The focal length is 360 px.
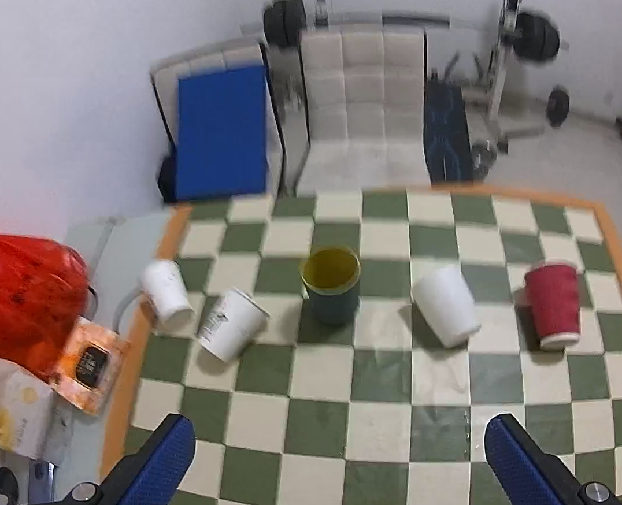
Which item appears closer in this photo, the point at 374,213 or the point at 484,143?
the point at 374,213

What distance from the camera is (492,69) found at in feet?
5.56

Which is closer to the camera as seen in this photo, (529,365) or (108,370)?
(529,365)

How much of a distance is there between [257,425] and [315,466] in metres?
0.09

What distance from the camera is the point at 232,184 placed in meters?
1.06

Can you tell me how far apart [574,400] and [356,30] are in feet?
3.56

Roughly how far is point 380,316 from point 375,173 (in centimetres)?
70.2

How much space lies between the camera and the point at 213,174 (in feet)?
3.47

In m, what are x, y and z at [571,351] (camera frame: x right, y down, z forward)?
(0.379, 0.129, 0.399)

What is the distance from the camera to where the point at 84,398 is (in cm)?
41.1

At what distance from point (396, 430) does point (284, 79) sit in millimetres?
2146

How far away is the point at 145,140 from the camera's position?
3.444 feet

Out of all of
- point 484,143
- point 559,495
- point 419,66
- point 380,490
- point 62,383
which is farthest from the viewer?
point 484,143

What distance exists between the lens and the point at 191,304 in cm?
53.3

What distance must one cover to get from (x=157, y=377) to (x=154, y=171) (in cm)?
85.3

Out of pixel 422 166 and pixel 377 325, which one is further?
pixel 422 166

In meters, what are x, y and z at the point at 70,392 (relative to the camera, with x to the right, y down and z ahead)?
(-0.370, 0.190, 0.415)

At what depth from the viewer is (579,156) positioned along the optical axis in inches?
67.36

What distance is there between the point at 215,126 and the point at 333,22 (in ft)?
3.49

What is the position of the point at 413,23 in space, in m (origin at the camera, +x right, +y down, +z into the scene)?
(0.473, -1.180, 1.463)

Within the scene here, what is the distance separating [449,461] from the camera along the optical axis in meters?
0.35

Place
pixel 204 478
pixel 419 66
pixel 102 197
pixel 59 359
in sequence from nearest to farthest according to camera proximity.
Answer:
pixel 204 478, pixel 59 359, pixel 102 197, pixel 419 66

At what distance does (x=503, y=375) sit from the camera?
39.9cm
